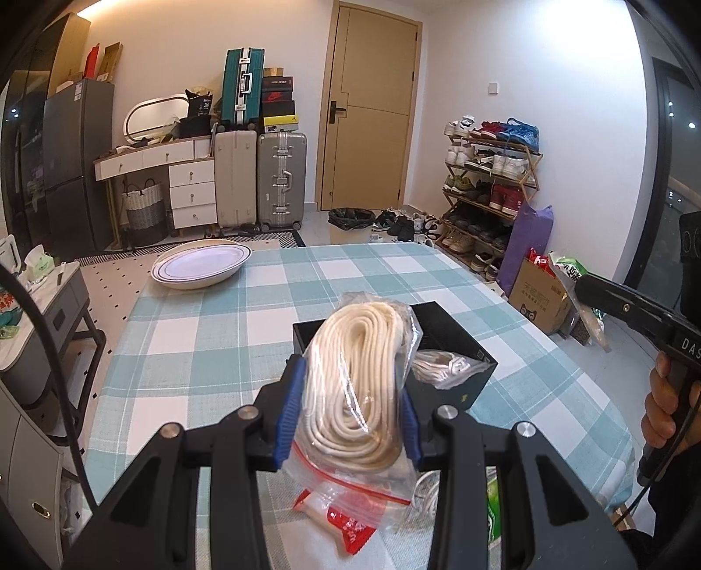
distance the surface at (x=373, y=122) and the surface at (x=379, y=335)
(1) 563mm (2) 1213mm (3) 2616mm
3

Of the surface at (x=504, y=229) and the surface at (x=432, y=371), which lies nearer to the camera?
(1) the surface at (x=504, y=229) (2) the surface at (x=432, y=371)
2

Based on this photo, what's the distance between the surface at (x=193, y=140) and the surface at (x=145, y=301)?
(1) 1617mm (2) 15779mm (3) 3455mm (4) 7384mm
1

